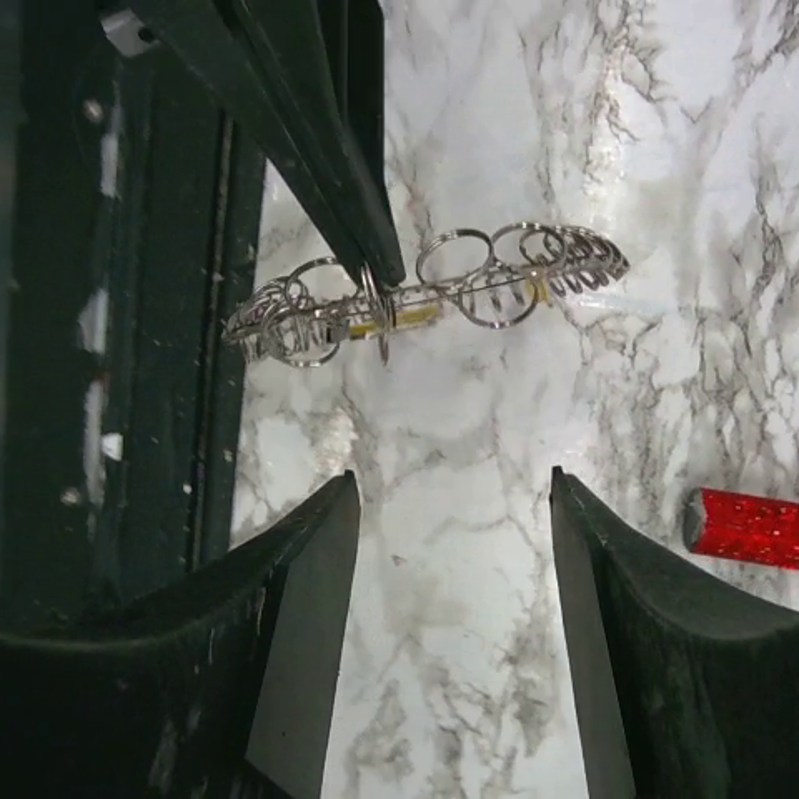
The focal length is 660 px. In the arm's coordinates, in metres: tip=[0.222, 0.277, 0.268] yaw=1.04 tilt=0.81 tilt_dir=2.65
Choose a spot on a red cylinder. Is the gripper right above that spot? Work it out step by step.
Red cylinder: at (726, 525)
Going straight down, the gripper lands at: (487, 410)
Offset right in the image ≈ 0.133 m
Offset up in the image ≈ -0.063 m
Image right, in the arm's axes = (cos(yaw), sin(yaw)) = (cos(1.04), sin(1.04)) = (0.506, 0.862)
Image up, in the arm's axes = (-sin(yaw), cos(yaw)) = (-0.862, 0.506)
Move = offset right * image right + offset up * image up = 0.133 * (0.506, 0.862) + (-0.063) * (-0.862, 0.506) = (0.122, 0.083) m
Target = tip + move = (0.222, 0.277) + (0.122, 0.083) = (0.344, 0.360) m
Length of the move = sqrt(0.122^2 + 0.083^2) = 0.148 m
Lined up (within 0.02 m)? 0.148 >= 0.02, so no
